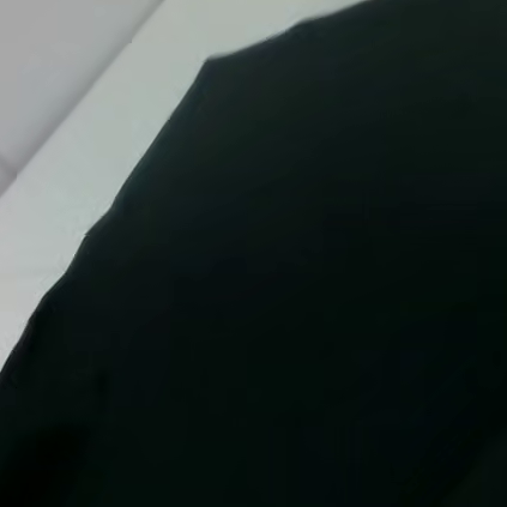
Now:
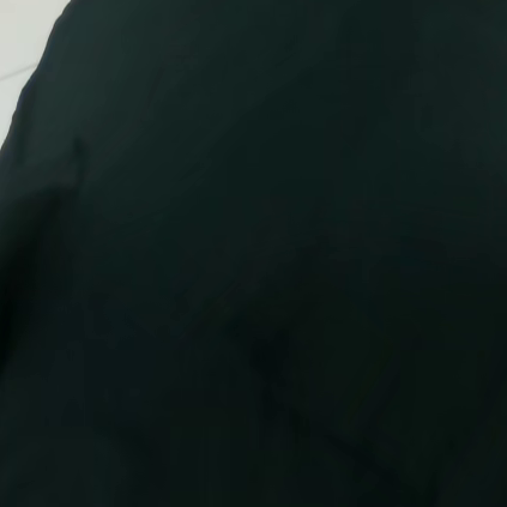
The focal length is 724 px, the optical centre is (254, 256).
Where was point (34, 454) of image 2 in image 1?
out of view
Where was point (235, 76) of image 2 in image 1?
[287, 350]
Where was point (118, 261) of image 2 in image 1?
out of view
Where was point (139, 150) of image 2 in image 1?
[167, 409]
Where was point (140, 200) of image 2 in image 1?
[163, 476]
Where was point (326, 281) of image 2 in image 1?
out of view
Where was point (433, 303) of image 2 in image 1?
out of view
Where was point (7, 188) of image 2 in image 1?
[7, 414]
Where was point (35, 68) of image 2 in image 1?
[59, 277]
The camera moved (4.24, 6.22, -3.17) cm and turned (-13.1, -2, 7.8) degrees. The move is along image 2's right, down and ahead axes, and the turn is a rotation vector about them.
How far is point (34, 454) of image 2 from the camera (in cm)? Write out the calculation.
In image 1: out of view, so can't triangulate
Depth by eye ≈ 37.2 cm
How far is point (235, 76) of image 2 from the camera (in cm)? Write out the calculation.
In image 1: (287, 350)
Lens distortion: small
Corrected for the turn = (287, 350) rotated by (13.1, 2, -7.8) degrees = (313, 177)
Shift in y = 177 - 76 = 101 px
Pixels from centre = 177 - 256 = -79 px
Depth = (focal length · move down - pixels from centre · move ahead) / shift = (724 · 6.22 - (-79) · (-3.17)) / 101 = (4503.28 - 250.43) / 101 = 4252.85 / 101 = 42.1 cm
